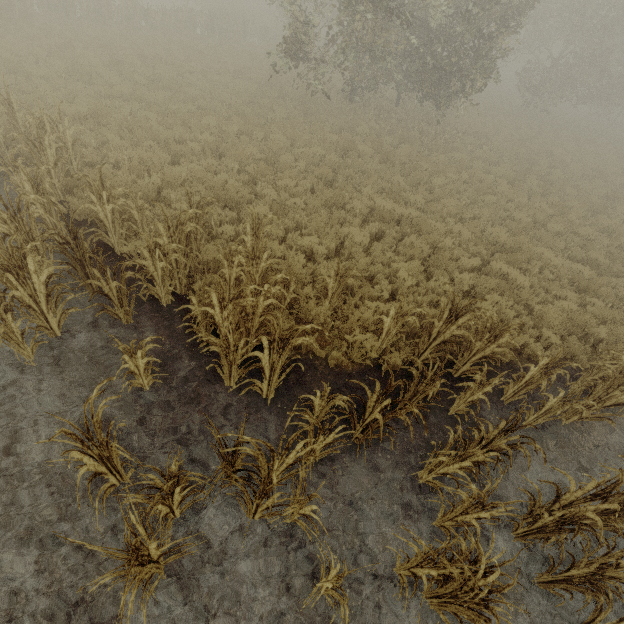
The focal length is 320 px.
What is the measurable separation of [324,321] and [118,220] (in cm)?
445

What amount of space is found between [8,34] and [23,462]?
22.2 metres

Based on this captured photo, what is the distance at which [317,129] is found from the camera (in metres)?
14.1

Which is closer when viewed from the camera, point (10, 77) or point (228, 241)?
point (228, 241)

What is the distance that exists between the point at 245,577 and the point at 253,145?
12.7 meters

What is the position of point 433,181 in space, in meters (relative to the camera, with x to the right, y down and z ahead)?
(4.71, -5.08, 12.41)

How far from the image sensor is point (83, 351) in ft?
17.3

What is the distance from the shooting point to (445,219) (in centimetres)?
1073

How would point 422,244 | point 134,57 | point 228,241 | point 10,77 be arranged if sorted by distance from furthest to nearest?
point 134,57
point 10,77
point 422,244
point 228,241

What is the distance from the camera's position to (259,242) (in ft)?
20.3

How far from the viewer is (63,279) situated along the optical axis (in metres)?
6.19

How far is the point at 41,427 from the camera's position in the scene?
173 inches

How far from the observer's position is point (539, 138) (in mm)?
22595

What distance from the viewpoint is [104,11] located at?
2152 cm

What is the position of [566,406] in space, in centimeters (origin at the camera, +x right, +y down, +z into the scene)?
(404, 150, 513)

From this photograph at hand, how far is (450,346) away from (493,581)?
406 cm

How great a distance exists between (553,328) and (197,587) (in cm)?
861

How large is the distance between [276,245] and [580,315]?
804cm

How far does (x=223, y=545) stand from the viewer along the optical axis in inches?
154

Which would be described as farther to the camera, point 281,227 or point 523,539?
point 281,227

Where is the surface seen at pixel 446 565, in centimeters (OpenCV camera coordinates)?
(129, 242, 310)

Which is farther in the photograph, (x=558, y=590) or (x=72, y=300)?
(x=72, y=300)

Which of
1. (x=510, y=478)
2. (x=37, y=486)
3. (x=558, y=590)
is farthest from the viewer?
(x=510, y=478)
